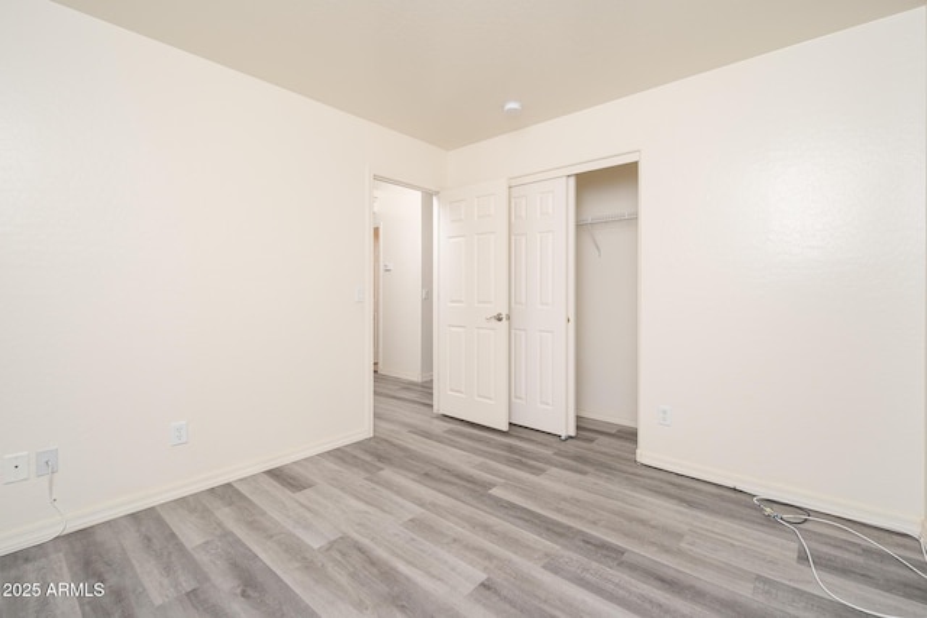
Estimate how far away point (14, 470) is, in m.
1.880
